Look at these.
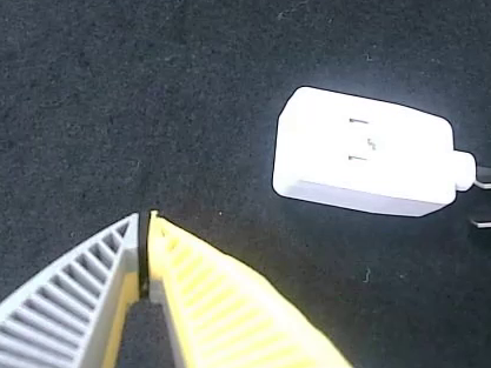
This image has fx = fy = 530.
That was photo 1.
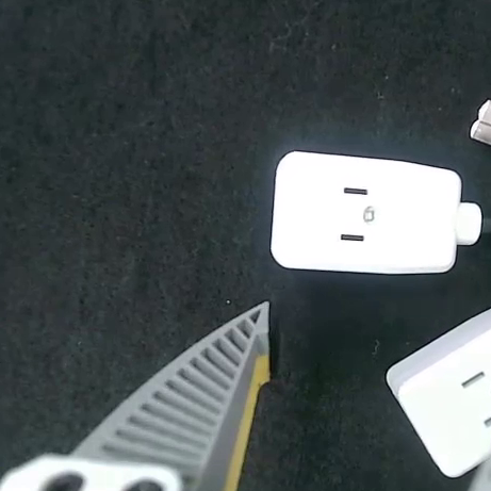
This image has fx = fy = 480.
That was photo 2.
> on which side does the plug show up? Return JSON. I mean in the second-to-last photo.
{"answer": "right"}
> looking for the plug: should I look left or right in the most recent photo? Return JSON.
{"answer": "right"}
